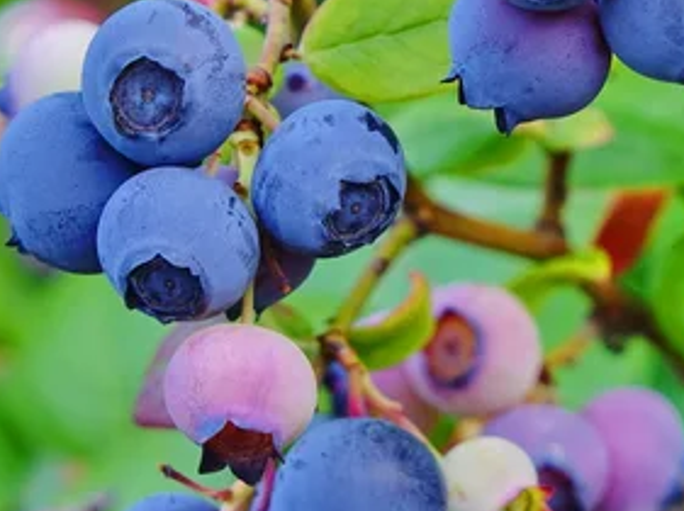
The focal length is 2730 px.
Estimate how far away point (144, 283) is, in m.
0.218
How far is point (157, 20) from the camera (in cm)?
22.2
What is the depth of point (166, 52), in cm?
22.0
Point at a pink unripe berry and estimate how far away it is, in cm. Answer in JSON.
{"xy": [239, 395], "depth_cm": 22.1}
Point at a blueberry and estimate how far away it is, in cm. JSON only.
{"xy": [57, 183], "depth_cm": 22.5}
